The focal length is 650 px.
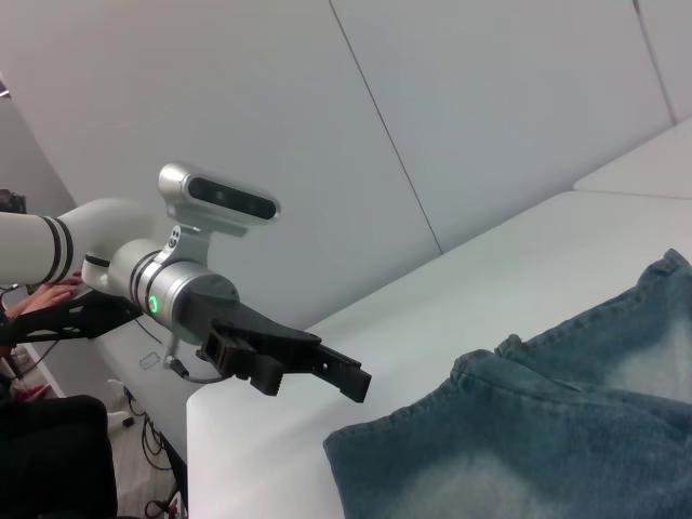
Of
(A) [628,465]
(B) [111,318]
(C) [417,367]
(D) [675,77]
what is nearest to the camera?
(A) [628,465]

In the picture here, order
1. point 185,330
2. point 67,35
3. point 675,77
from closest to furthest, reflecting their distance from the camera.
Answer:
point 185,330
point 67,35
point 675,77

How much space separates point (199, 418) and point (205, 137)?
0.340m

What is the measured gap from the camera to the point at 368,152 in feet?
2.852

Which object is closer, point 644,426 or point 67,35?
point 644,426

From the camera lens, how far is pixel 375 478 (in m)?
0.474

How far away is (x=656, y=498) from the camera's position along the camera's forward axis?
0.340 metres

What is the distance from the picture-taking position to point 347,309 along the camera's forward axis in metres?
0.871

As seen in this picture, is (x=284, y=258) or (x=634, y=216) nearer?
(x=634, y=216)

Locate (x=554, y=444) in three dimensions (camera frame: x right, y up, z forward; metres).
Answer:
(0.125, -0.114, 0.409)

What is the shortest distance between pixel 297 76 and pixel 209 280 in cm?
40.9

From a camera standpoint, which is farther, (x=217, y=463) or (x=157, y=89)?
(x=157, y=89)

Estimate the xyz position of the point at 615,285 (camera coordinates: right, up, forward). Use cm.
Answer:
(23.5, -2.2, 59.1)

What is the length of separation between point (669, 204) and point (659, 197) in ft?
0.124

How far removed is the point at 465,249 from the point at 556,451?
1.633 ft

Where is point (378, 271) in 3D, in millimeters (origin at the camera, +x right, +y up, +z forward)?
(36, -15, 909)

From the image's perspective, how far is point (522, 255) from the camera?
76.6 cm

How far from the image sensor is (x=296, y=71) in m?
0.824

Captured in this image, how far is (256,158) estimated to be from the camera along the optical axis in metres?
0.835

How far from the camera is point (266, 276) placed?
34.30 inches

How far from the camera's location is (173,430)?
1.640m

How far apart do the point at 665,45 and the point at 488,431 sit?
28.48 inches

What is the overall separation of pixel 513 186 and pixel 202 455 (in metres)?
0.552
